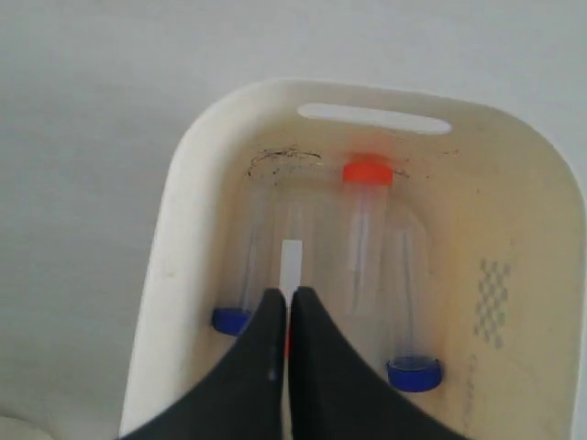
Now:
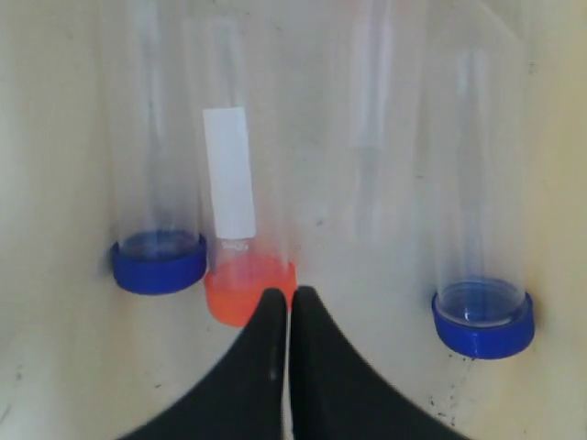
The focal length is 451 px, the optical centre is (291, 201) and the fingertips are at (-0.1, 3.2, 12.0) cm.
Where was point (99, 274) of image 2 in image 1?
[206, 320]
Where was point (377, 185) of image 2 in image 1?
[360, 290]
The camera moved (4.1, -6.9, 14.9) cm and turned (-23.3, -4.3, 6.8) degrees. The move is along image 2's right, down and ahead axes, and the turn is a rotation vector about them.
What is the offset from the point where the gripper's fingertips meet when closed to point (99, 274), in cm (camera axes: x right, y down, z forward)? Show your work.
Same point in image 1: (206, 320)
Lens distortion: small
Corrected for the turn = (206, 320) rotated by (23.3, 4.3, -6.8) degrees = (246, 140)
Disparity in x = 246 - 99 = 147 px
Pixels from centre = 246 - 291 = -45 px
Depth = (focal length × move right - pixels from centre × move ahead) / disparity = (451 × 4.1 - (-45) × 14.9) / 147 = (1849.1 - (-670.5)) / 147 = 2519.6 / 147 = 17.1 cm
Right of the camera = (x - centre x) × depth / focal length = (99 - 291) × 17.1 / 451 = -7.3 cm
Down from the camera = (y - centre y) × depth / focal length = (274 - 201) × 17.1 / 451 = 2.8 cm
Offset = (right, down, depth) - fingertips = (-7.3, 2.8, 17.1) - (-0.1, 3.2, 12.0) = (-7.2, -0.4, 5.1) cm
Between the fingers? no
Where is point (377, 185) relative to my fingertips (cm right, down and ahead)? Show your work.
Same point in image 1: (360, 290)
Lens distortion: small
Corrected for the turn = (360, 290) rotated by (23.3, 4.3, -6.8) degrees = (395, 93)
Disparity in y = 93 - 185 = -92 px
Pixels from centre = 93 - 201 = -108 px
Depth = (focal length × move down - pixels from centre × move ahead) / disparity = (451 × (-6.9) - (-108) × 14.9) / (-92) = (-3111.9 - (-1609.2)) / (-92) = -1502.7 / (-92) = 16.3 cm
Right of the camera = (x - centre x) × depth / focal length = (377 - 291) × 16.3 / 451 = 3.1 cm
Down from the camera = (y - centre y) × depth / focal length = (185 - 201) × 16.3 / 451 = -0.6 cm
Offset = (right, down, depth) - fingertips = (3.1, -0.6, 16.3) - (-0.1, 3.2, 12.0) = (3.2, -3.8, 4.3) cm
Between the fingers? no
